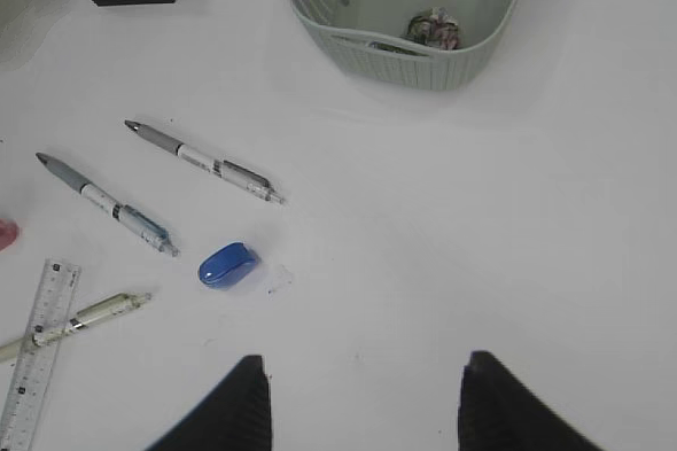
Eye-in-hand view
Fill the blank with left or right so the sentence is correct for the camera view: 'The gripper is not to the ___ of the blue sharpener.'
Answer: Left.
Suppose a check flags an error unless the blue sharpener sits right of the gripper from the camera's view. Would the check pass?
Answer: No.
